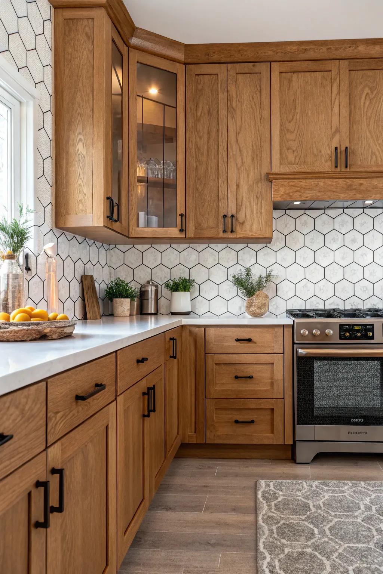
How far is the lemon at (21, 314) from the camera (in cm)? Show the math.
Opposite edges: (10, 315), (31, 314)
Real span ~ 6.9 cm
Span in pixels = sqrt((31 - 10)**2 + (315 - 314)**2) = 21 px
Focal length ~ 460 px
Depth = focal length * real span / span in pixels = 460 * 6.9 / 21 = 151.1 cm
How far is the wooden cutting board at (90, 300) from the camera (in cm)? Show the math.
Opposite edges: (88, 274), (94, 320)
Real span ~ 27.8 cm
Span in pixels = sqrt((94 - 88)**2 + (320 - 274)**2) = 46 px
Depth = focal length * real span / span in pixels = 460 * 27.8 / 46 = 278.0 cm
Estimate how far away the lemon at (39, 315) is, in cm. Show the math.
Opposite edges: (31, 314), (48, 314)
Real span ~ 5.9 cm
Span in pixels = 48 - 31 = 17 px
Depth = focal length * real span / span in pixels = 460 * 5.9 / 17 = 159.6 cm
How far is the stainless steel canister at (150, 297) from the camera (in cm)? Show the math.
Opposite edges: (149, 280), (149, 315)
Real span ~ 24.5 cm
Span in pixels = 315 - 280 = 35 px
Depth = focal length * real span / span in pixels = 460 * 24.5 / 35 = 322.0 cm
